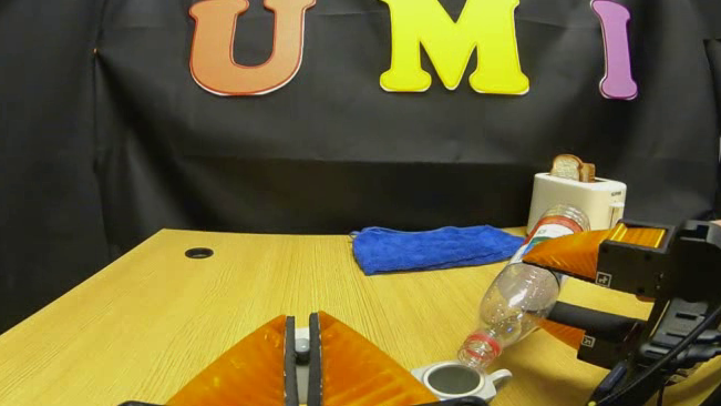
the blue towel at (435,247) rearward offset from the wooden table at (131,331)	0.32 metres
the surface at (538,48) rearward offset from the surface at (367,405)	0.60 metres
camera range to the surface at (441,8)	0.68 metres
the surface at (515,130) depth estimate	0.73 metres
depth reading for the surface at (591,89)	0.69 metres
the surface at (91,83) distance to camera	0.64 metres
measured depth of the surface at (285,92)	0.73 metres
